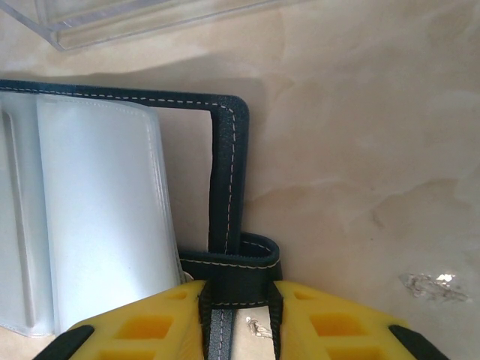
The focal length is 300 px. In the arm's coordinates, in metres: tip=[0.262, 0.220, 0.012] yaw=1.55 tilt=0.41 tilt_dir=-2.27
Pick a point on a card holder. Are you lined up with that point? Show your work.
Card holder: pixel (229, 150)
Where the gripper would land: (242, 294)
Error right in the picture ~ -0.005 m
Error up in the picture ~ 0.045 m
Picture right, in the arm's axes = (cos(yaw), sin(yaw)) = (cos(1.55), sin(1.55)) = (0.021, 1.000)
Picture up, in the arm's axes = (-sin(yaw), cos(yaw)) = (-1.000, 0.021)
Move = error right * picture right + error up * picture up = -0.005 * (0.021, 1.000) + 0.045 * (-1.000, 0.021) = (-0.045, -0.004) m
Goal = tip + move = (0.262, 0.220) + (-0.045, -0.004) = (0.217, 0.216) m
Length of the move = sqrt((-0.045)**2 + (-0.004)**2) = 0.045 m
Lined up (within 0.02 m)? 0.045 >= 0.02, so no
